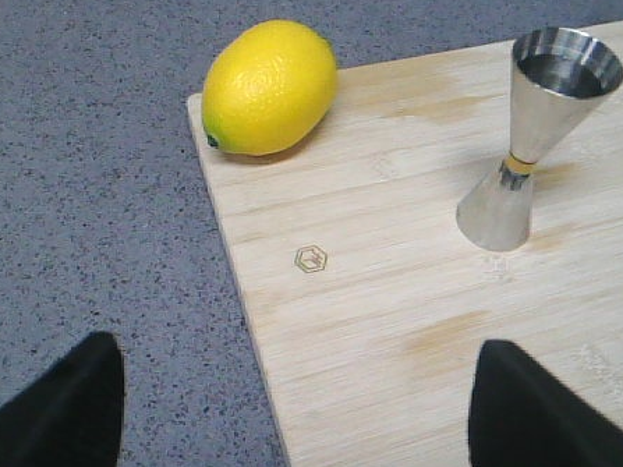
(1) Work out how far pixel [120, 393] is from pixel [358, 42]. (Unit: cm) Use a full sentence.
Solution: A straight line from pixel [120, 393] to pixel [358, 42] would be 42 centimeters long.
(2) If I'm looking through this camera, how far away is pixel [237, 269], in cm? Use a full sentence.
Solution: Pixel [237, 269] lies at roughly 35 centimeters from the camera.
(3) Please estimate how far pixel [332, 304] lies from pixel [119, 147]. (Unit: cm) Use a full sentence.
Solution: Pixel [332, 304] and pixel [119, 147] are 17 centimeters apart.
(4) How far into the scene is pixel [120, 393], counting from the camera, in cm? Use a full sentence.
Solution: Looking through the camera, pixel [120, 393] is about 11 centimeters away.
